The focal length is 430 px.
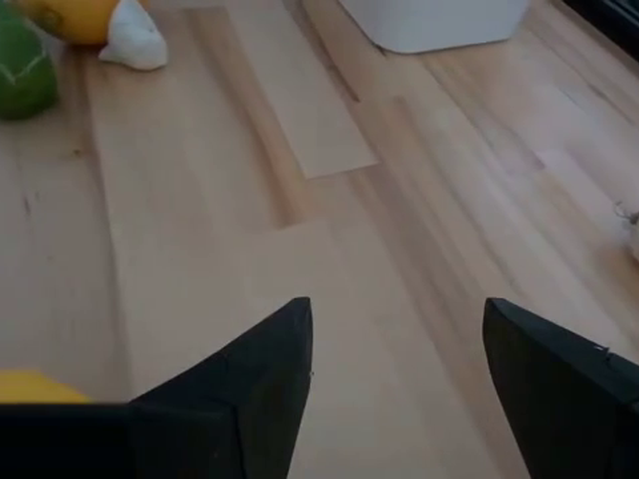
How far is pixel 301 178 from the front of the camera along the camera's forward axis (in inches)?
8.84

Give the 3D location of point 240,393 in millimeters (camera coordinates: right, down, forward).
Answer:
(-11, 22, 63)

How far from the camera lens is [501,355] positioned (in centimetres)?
9.1

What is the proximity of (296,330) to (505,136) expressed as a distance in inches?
8.73

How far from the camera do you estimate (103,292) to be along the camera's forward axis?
0.18 m

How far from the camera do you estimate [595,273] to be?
200 millimetres

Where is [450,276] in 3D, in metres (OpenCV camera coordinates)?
(0.061, 0.017, 0.195)

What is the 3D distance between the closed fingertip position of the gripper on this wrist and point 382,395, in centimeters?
6.8

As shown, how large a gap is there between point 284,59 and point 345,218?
13.4 cm

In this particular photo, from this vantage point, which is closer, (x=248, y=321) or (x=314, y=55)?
(x=248, y=321)

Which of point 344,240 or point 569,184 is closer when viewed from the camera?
point 344,240

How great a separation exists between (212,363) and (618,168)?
0.27 metres

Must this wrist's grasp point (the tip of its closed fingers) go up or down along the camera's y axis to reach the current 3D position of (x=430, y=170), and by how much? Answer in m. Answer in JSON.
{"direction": "up", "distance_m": 0.057}

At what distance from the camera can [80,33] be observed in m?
0.26

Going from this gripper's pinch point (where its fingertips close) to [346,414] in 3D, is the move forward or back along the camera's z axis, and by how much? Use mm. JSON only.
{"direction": "forward", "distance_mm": 51}

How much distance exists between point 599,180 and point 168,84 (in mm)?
259

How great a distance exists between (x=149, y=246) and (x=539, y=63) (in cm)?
29.5

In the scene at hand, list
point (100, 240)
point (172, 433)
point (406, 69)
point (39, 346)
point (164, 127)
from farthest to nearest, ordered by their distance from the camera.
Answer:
point (406, 69) → point (164, 127) → point (100, 240) → point (39, 346) → point (172, 433)

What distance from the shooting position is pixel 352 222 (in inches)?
8.25

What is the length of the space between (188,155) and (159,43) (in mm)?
79

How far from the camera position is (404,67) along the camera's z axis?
0.949 feet

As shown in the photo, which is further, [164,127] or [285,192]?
[164,127]

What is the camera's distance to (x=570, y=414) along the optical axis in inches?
2.59

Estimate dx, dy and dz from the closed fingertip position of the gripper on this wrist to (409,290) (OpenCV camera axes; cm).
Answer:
(1.8, 0.3, 8.2)

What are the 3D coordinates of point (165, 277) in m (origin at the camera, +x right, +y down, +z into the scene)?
(-0.064, 0.016, 0.188)

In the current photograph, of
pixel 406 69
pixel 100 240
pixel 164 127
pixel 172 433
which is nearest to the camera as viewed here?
pixel 172 433

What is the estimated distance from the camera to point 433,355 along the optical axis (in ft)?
0.56
